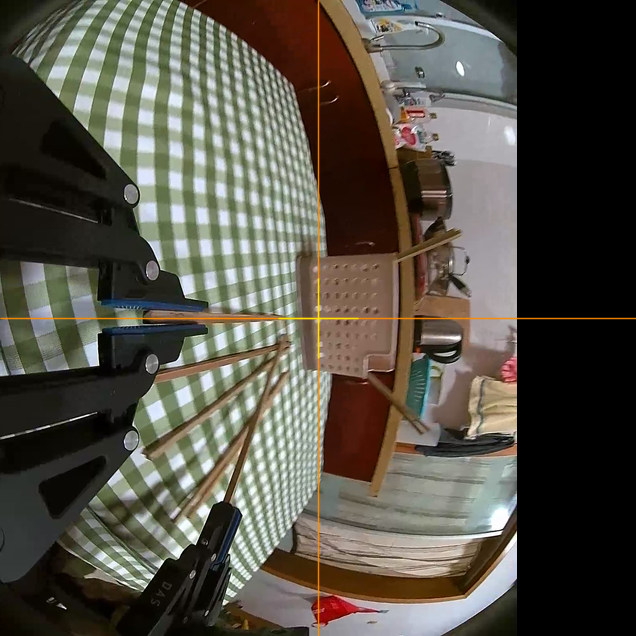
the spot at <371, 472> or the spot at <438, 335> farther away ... The spot at <438, 335>.
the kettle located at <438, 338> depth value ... 724 millimetres.
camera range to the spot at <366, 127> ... 524 millimetres.
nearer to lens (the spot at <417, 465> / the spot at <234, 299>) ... The spot at <234, 299>.
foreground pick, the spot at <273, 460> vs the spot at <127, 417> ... The spot at <127, 417>.
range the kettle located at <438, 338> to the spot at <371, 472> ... 525 millimetres.
